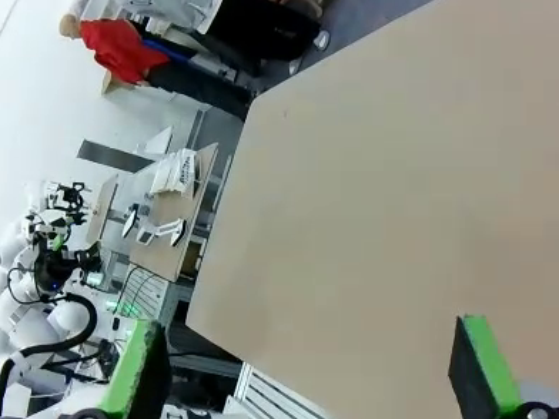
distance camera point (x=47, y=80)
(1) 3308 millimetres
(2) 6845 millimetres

(1) 3308 millimetres

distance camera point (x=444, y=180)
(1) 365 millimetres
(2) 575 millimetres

(2) 575 millimetres

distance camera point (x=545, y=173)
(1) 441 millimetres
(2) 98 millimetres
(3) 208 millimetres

(1) 441 millimetres

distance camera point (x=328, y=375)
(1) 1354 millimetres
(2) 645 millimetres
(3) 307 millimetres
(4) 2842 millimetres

(2) 645 millimetres

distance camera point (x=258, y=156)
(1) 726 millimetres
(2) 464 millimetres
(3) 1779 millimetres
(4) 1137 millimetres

(4) 1137 millimetres

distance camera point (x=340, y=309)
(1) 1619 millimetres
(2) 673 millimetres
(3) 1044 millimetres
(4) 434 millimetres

(2) 673 millimetres

